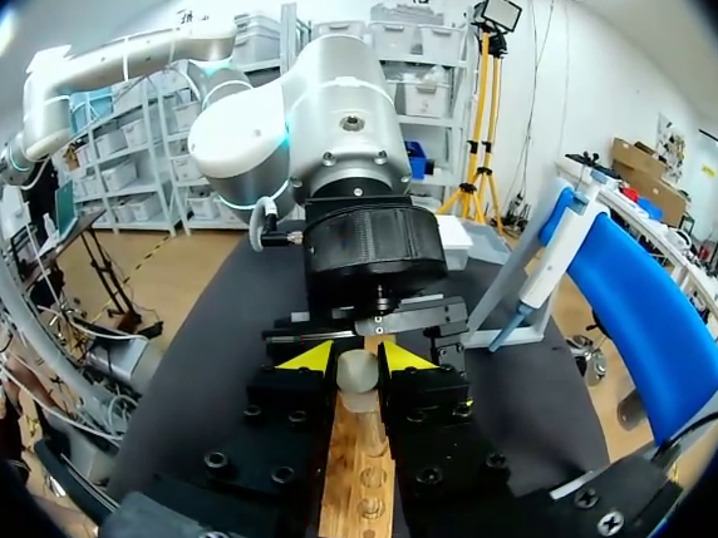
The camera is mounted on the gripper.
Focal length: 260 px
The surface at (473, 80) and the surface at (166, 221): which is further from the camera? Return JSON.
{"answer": "surface at (166, 221)"}

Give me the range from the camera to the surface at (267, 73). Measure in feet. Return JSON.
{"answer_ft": 5.3}

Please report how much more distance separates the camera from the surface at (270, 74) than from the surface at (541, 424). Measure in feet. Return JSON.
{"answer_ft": 4.5}

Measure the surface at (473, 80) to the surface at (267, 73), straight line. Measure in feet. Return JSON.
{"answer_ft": 5.2}

